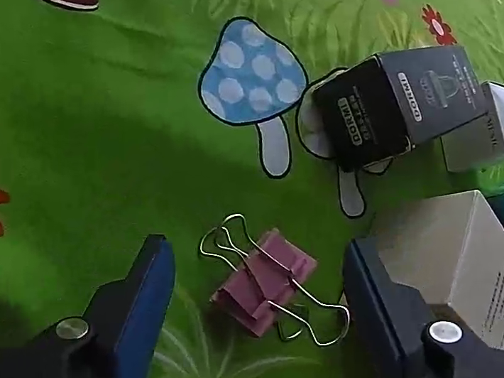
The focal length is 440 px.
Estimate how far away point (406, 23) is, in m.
0.254
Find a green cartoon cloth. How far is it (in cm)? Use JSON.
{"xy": [21, 10], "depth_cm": 12.3}
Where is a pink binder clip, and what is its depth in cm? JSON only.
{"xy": [273, 269], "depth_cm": 13.0}
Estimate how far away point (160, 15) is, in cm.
15.6
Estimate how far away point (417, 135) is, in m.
0.155
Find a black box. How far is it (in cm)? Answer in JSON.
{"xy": [400, 99], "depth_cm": 15.5}
